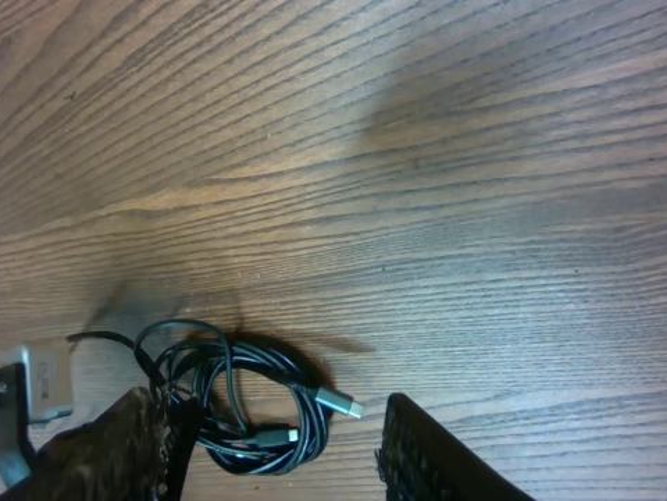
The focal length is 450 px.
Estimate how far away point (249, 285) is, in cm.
29.0
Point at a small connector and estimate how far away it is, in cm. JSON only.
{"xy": [330, 397], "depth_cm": 29.2}
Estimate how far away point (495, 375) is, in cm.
25.6
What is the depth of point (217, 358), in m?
0.315
